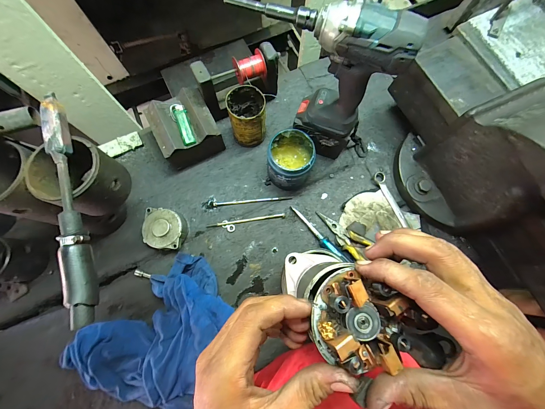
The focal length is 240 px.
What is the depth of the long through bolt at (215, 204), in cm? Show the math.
Edge pixels: (208, 199), (291, 199)
Real span ≈ 17.9 cm
Apparent span = 291 - 208 = 83 px
Depth = focal length × real span / apparent span = 240 × 17.9 / 83 = 51.8 cm
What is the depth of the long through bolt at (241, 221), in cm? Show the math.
Edge pixels: (206, 227), (285, 214)
Real span ≈ 16.8 cm
Apparent span = √((285 - 206)² + (227 - 214)²) = 80 px
Depth = focal length × real span / apparent span = 240 × 16.8 / 80 = 50.4 cm
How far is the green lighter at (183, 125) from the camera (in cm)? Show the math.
Edge pixels: (177, 105), (191, 145)
Real span ≈ 8.4 cm
Apparent span = √((191 - 177)² + (145 - 105)²) = 42 px
Depth = focal length × real span / apparent span = 240 × 8.4 / 42 = 48.0 cm
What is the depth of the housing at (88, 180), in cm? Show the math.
Edge pixels: (24, 176), (130, 176)
Real span ≈ 14.5 cm
Apparent span = 130 - 24 = 106 px
Depth = focal length × real span / apparent span = 240 × 14.5 / 106 = 32.8 cm
